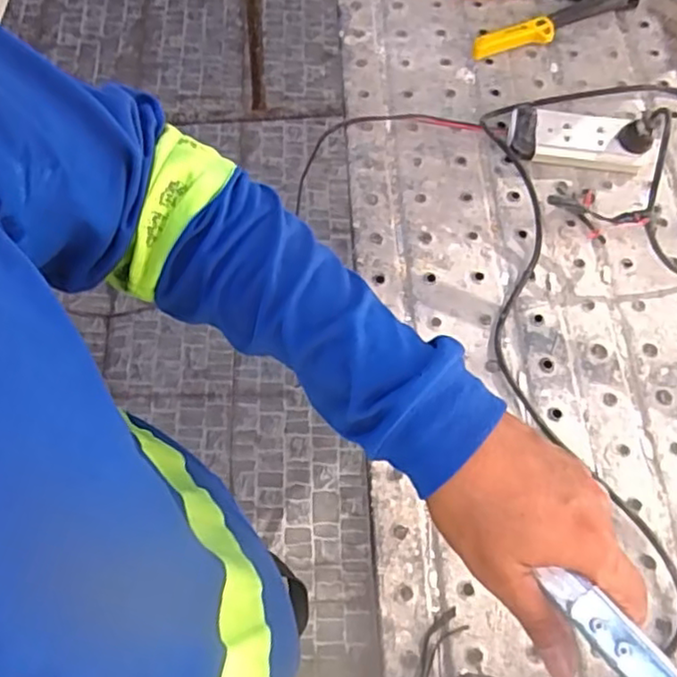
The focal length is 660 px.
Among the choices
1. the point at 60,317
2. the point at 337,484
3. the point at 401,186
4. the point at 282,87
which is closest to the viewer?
the point at 60,317

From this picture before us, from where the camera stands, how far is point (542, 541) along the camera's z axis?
0.29m

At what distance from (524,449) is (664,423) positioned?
389 mm

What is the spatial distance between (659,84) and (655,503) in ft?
1.72

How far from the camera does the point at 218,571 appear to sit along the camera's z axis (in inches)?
12.81

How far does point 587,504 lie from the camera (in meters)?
0.31

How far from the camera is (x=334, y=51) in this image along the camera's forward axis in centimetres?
217.7

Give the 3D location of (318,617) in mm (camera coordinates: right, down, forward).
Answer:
(-43, 595, 1405)

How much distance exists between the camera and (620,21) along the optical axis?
89.1 centimetres

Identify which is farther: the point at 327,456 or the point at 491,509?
the point at 327,456

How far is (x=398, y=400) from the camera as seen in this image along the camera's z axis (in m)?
0.30

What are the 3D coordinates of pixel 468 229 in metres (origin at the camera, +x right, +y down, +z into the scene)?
(0.142, -0.118, 0.720)

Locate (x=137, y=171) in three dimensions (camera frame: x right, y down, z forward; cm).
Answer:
(-9.9, -8.3, 32.6)

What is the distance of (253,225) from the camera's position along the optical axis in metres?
0.35

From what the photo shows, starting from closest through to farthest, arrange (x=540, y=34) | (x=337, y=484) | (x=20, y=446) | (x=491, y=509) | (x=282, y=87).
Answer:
(x=20, y=446) → (x=491, y=509) → (x=540, y=34) → (x=337, y=484) → (x=282, y=87)

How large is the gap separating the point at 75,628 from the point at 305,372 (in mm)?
157

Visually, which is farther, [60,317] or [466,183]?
[466,183]

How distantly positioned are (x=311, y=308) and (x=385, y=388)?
5.7 centimetres

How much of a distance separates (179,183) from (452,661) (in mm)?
435

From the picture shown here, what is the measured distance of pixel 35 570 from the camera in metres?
0.22

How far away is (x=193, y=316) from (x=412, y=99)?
524 mm

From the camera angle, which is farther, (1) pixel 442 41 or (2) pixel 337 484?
(2) pixel 337 484

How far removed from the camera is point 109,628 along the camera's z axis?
0.804 feet
